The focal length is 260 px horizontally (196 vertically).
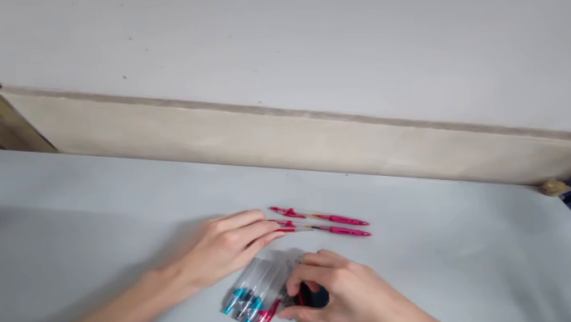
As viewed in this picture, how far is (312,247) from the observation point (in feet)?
1.103

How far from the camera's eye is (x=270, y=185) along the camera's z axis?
43.2 cm

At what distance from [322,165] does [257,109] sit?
0.167 meters

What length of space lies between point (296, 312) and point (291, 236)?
12.2 cm

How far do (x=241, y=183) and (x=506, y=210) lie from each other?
1.424 feet

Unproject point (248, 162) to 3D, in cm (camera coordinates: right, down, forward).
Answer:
(-6.7, 0.5, 46.7)

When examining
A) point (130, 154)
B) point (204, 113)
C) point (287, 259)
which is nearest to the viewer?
point (287, 259)

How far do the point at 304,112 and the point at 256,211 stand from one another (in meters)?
0.212

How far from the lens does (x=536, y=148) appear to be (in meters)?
0.413

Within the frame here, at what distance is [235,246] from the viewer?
0.781ft

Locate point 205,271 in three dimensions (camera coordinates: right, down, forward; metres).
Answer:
(-0.079, 0.145, 0.240)

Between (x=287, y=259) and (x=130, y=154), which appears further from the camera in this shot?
(x=130, y=154)

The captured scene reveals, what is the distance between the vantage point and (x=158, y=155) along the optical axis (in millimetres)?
463

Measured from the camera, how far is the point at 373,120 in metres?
0.405

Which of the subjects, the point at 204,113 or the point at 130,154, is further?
the point at 130,154

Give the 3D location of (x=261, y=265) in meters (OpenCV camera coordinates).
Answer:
(-0.030, 0.170, 0.302)

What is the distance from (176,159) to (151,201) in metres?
0.121

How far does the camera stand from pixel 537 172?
45.2 centimetres

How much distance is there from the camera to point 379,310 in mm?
203

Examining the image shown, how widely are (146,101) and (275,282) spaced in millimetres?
370

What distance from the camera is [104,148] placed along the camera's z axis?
461 mm

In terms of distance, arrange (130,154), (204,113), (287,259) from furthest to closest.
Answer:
(130,154), (204,113), (287,259)
